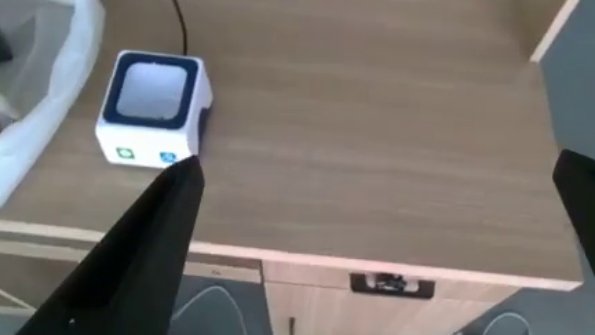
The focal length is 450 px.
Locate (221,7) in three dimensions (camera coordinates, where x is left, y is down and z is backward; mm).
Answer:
(104, -220, -635)

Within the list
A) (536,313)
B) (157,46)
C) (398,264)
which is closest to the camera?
(398,264)

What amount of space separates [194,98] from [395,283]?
0.307 meters

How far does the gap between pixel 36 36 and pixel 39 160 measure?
170 mm

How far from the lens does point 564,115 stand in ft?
4.746

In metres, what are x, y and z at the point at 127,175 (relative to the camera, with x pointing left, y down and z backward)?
(0.181, 0.009, -0.496)

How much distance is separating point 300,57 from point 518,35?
1.066 feet

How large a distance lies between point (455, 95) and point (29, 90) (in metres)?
0.512

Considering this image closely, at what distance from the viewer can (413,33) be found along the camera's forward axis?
623 millimetres

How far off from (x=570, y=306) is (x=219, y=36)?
1142mm

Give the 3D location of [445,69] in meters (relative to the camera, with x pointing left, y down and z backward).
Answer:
(-0.200, -0.133, -0.593)

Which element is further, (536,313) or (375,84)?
(536,313)

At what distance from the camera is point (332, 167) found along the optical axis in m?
0.512

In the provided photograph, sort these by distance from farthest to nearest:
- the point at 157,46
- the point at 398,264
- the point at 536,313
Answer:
the point at 536,313 → the point at 157,46 → the point at 398,264

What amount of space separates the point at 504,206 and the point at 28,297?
2.922 ft

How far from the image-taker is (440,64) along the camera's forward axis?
0.597 meters

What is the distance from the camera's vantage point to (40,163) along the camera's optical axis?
0.500 m

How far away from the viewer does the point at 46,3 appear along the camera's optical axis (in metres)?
0.578

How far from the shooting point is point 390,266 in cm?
46.0

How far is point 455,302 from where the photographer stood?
60.0cm

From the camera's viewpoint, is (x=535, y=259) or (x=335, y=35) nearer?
(x=535, y=259)

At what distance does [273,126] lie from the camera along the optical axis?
53.9cm

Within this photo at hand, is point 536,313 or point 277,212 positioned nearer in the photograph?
point 277,212
